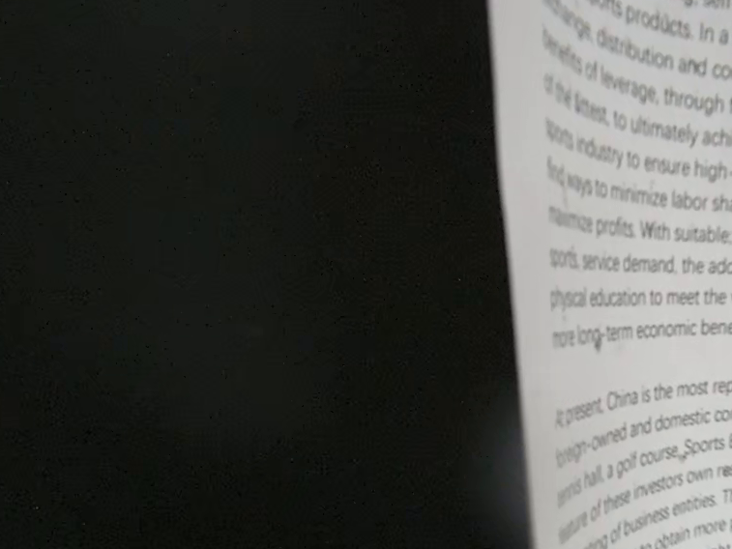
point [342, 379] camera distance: 91mm.
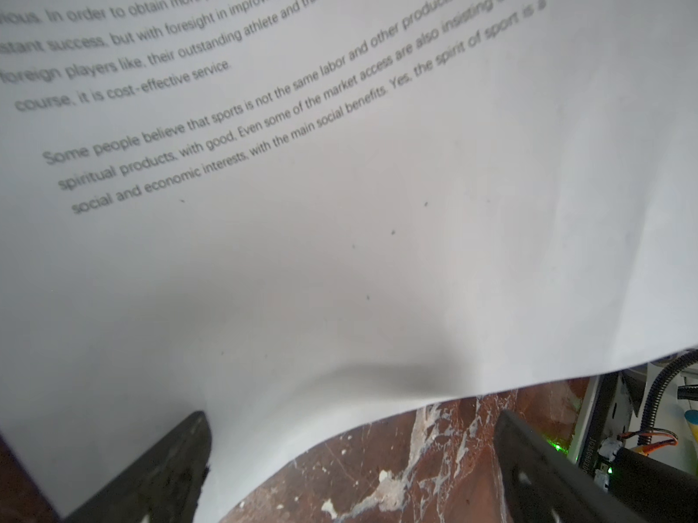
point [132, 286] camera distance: 87mm.
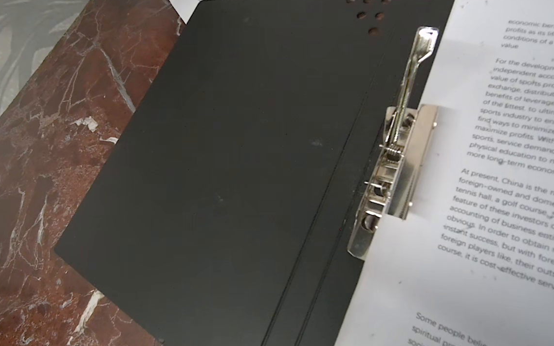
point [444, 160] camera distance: 208mm.
